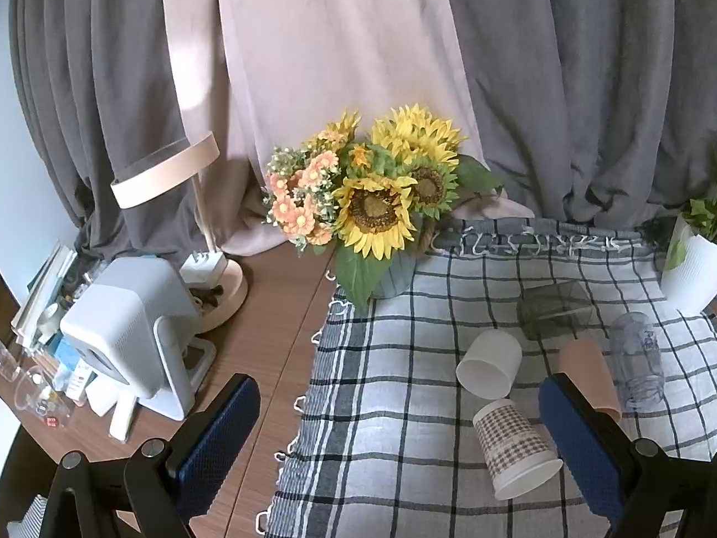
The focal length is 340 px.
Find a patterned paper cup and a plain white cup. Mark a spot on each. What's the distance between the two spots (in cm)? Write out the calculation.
Patterned paper cup: at (513, 449), depth: about 28.1 cm
Plain white cup: at (488, 363), depth: about 35.7 cm
Offset across the image: about 6.9 cm
Depth offset = 35.7 - 28.1 = 7.6 cm
Straight-line distance = sqrt(offset across the image^2 + depth offset^2) = sqrt(6.9^2 + 7.6^2) = 10.3 cm
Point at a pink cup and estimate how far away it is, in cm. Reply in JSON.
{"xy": [588, 365], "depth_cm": 34.1}
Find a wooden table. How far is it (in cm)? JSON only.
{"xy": [270, 341], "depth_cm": 49.2}
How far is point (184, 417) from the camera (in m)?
0.377
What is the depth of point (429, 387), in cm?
41.1
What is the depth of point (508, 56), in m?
0.402
